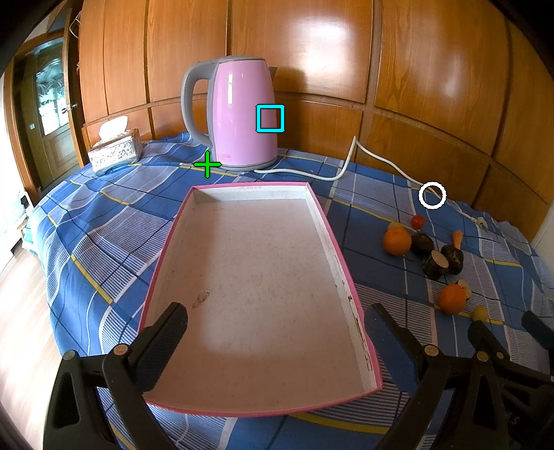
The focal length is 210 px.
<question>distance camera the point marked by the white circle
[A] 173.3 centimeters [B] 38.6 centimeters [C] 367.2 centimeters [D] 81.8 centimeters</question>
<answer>B</answer>
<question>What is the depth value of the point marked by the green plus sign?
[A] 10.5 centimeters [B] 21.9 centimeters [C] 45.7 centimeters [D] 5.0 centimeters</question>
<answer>C</answer>
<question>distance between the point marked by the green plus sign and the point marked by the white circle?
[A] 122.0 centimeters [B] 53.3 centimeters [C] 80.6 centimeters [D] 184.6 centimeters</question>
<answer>B</answer>
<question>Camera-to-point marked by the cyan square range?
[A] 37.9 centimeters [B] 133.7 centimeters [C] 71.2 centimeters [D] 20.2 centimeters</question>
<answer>A</answer>
